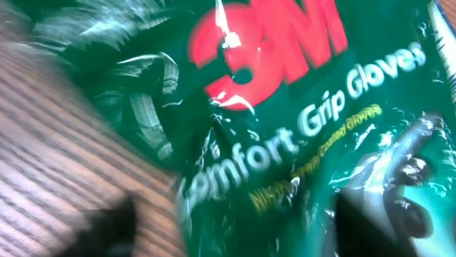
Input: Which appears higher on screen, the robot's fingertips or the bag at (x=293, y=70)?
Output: The bag at (x=293, y=70).
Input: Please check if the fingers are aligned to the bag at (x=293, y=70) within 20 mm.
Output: No.
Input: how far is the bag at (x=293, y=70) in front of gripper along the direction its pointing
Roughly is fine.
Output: 0.06 m.
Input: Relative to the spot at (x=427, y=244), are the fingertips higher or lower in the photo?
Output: Higher.
